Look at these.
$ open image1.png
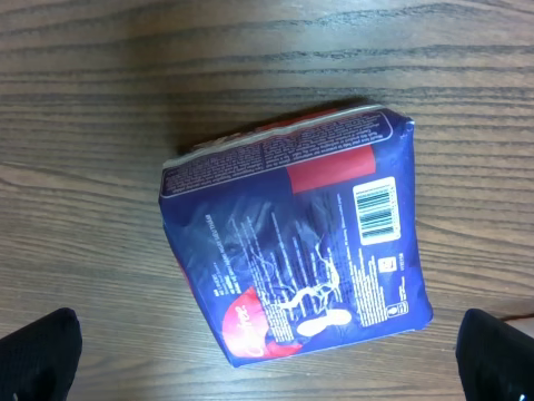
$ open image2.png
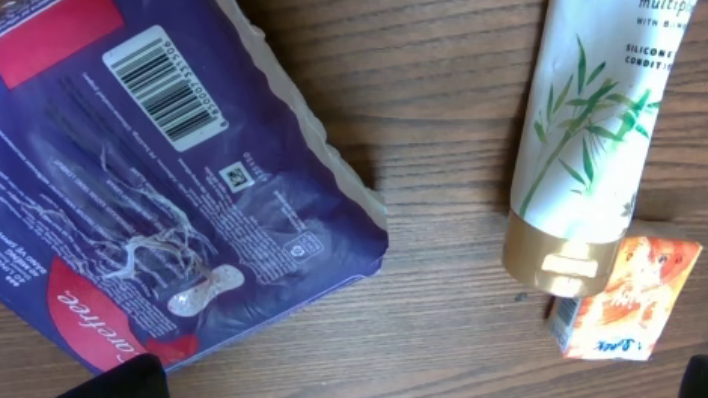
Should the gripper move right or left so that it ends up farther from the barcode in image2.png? Right
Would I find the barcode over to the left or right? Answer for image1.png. Right
